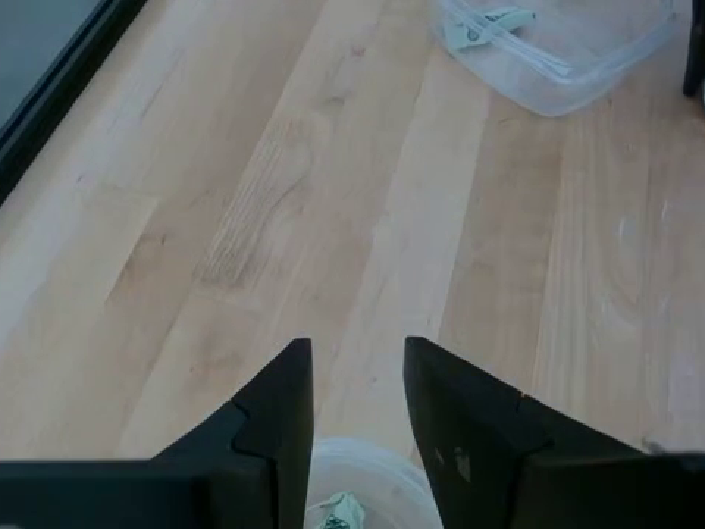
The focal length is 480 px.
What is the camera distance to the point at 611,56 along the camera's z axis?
294 mm

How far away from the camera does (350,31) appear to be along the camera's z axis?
0.361 m

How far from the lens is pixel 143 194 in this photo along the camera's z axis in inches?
11.82

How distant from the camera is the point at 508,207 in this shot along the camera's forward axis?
0.918 ft

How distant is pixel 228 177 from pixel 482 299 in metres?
0.172

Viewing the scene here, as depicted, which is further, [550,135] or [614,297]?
[550,135]

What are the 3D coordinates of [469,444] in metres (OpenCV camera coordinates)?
(0.018, 0.027, 0.073)

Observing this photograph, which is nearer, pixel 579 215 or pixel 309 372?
pixel 309 372

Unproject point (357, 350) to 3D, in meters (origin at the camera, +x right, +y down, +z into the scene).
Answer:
(0.002, 0.044, 0.244)

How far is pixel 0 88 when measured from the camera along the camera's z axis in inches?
66.75

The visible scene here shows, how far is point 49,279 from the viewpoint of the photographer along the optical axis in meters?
0.273

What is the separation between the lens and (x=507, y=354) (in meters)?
0.239

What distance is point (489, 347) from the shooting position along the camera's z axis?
242 millimetres

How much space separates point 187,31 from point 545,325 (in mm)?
343

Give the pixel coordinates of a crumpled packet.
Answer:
(338,513)

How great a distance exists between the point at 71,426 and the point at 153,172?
0.540 feet

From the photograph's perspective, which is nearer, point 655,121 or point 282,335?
point 282,335

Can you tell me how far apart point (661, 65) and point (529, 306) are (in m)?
0.199
